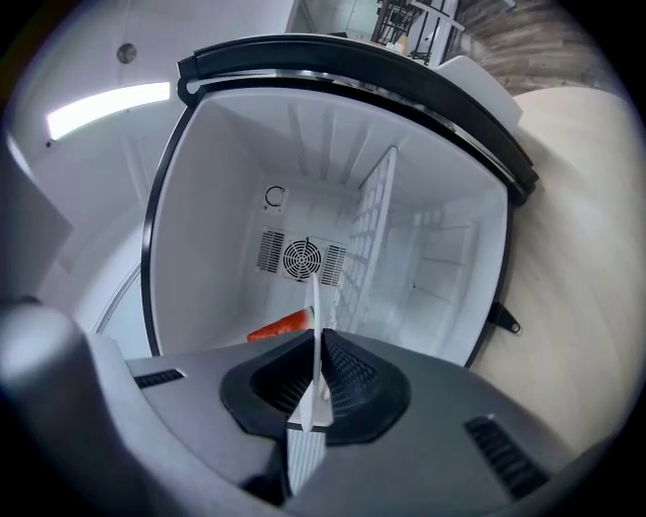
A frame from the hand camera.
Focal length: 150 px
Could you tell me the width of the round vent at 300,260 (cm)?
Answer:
Measured across, the round vent at 300,260 comes to 8.3cm.
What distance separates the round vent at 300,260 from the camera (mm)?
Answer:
The distance between the lens and the round vent at 300,260 is 319mm.
